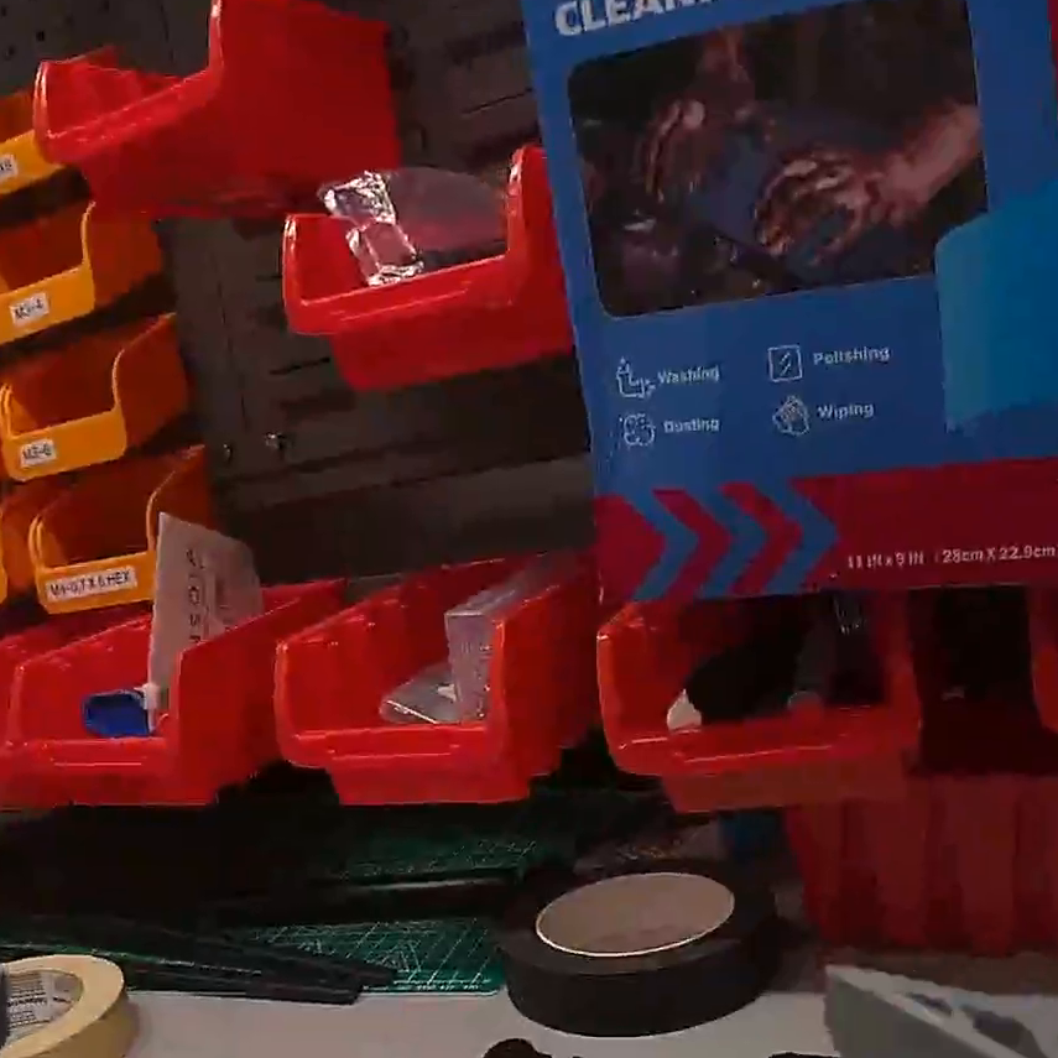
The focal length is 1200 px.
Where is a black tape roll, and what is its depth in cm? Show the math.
Location: (630, 950)
Edges: (506, 974), (782, 928)
Apparent size = sqrt((782 - 506)**2 + (974 - 928)**2) = 280 px
Physical size ~ 10.6 cm
Depth = focal length * physical size / apparent size = 1200 * 10.6 / 280 = 45.4 cm
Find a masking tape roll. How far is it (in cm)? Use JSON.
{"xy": [47, 1036], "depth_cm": 46.5}
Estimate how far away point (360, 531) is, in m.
0.672
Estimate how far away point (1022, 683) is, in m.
0.426
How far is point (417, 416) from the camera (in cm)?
63.1
